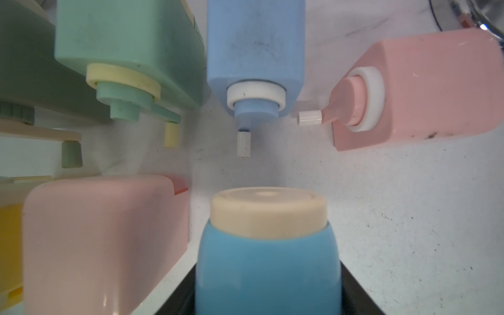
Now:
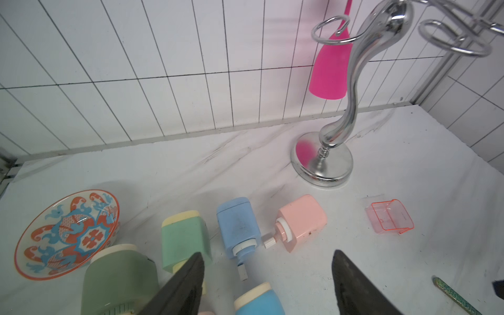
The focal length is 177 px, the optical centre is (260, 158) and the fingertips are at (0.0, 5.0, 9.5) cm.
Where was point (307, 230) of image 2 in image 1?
[425, 127]
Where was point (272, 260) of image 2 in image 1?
[301, 147]
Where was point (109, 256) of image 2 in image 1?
out of view
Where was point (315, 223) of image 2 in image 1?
[460, 118]
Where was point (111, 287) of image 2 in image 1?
out of view
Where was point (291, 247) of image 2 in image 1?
[354, 144]
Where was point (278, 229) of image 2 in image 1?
[348, 94]
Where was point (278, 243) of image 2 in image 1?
[323, 126]
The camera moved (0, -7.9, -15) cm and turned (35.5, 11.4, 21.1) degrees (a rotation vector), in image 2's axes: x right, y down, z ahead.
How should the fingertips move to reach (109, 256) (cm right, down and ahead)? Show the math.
Same point in image 1: out of view, so can't triangulate
Estimated depth ~ 21.3 cm
Right of the camera ~ -18.3 cm
Down from the camera ~ 11.1 cm
Offset = (right, down, depth) - fingertips = (-18.3, 11.1, 21.3) - (0.0, 5.0, 9.5) = (-18.3, 6.1, 11.8) cm
Between the fingers? no
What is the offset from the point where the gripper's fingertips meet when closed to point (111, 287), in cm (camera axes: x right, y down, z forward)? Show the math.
Same point in image 1: out of view, so can't triangulate
Estimated depth ~ 19.5 cm
Right of the camera ~ -16.5 cm
Down from the camera ~ 13.4 cm
Offset = (right, down, depth) - fingertips = (-16.5, 13.4, 19.5) - (0.0, 5.0, 9.5) = (-16.5, 8.4, 10.0) cm
Between the fingers? no
